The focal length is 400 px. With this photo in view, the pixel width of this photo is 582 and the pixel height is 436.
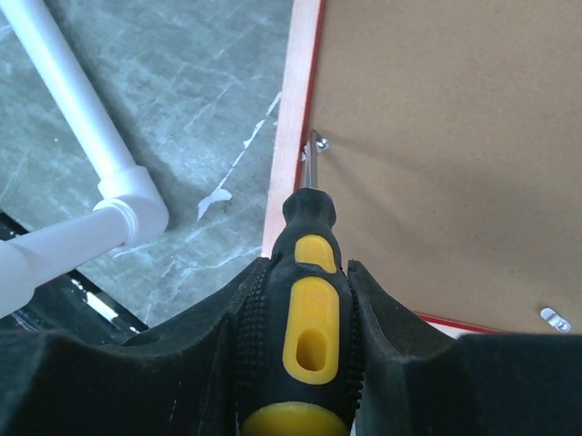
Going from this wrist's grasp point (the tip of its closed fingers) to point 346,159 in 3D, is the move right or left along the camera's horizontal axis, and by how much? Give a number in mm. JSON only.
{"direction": "right", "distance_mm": 28}

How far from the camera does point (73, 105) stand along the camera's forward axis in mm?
273

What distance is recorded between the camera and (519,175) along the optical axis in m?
0.223

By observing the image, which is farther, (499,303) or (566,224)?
(499,303)

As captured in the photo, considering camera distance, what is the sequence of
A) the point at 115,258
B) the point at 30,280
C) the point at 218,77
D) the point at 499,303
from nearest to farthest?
the point at 30,280
the point at 499,303
the point at 218,77
the point at 115,258

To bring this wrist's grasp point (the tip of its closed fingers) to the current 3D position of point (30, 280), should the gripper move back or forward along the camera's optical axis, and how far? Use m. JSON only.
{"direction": "forward", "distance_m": 0.033}

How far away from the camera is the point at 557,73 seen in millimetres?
207

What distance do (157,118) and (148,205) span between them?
6.4 cm

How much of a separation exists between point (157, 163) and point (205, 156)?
38mm

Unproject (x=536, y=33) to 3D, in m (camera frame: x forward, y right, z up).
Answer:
(0.206, 0.136, 0.103)

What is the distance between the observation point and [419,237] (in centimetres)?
24.6

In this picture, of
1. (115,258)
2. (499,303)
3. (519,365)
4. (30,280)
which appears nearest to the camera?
(519,365)

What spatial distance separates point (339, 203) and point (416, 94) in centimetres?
8.2

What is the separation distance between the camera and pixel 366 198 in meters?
0.249

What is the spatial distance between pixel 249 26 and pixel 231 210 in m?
0.123

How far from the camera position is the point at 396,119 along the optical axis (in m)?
0.234

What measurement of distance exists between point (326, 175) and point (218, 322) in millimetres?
179

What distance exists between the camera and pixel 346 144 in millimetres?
246

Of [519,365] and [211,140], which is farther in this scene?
[211,140]

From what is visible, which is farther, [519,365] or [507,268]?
[507,268]

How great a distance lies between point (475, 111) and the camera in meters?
0.222

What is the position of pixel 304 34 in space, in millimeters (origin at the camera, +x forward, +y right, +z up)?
(230, 8, 107)

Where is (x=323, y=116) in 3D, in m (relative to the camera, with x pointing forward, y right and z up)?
(0.245, 0.021, 0.063)

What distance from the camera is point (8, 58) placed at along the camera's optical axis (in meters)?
0.306

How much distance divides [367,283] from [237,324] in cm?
4.3

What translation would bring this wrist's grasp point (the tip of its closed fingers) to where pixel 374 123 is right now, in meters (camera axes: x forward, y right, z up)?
(0.089, 0.044, 0.076)

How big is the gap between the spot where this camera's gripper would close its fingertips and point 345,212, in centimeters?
11.2
